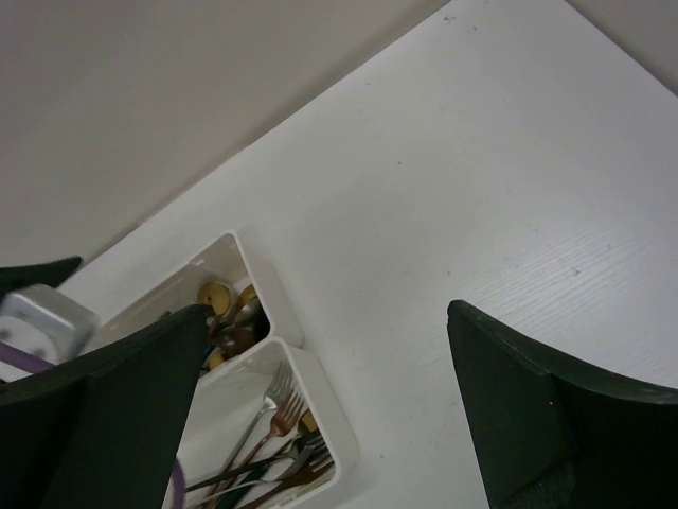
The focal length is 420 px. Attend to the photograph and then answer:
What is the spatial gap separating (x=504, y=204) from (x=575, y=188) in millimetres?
70

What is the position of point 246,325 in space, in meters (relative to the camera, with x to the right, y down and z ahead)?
(-0.111, 0.079, 0.491)

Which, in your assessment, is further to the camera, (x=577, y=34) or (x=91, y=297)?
(x=91, y=297)

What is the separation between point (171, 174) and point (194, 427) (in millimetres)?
353

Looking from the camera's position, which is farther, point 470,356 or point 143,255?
point 143,255

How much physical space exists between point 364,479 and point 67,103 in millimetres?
519

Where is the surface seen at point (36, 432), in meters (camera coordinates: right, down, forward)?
(-0.049, 0.028, 0.066)

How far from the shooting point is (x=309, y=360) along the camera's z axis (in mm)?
448

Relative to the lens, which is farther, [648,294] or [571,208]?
[571,208]

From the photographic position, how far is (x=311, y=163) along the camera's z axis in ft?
1.852

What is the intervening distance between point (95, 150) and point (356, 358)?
16.32 inches

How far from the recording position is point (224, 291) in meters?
0.510

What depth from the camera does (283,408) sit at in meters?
0.468

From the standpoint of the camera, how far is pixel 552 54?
0.476 metres

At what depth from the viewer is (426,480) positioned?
1.324ft

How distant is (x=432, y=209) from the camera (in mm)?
479

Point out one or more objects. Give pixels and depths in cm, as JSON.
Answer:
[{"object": "tabletop", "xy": [477, 159], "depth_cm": 47.5}]

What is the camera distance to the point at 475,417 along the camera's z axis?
0.391 feet
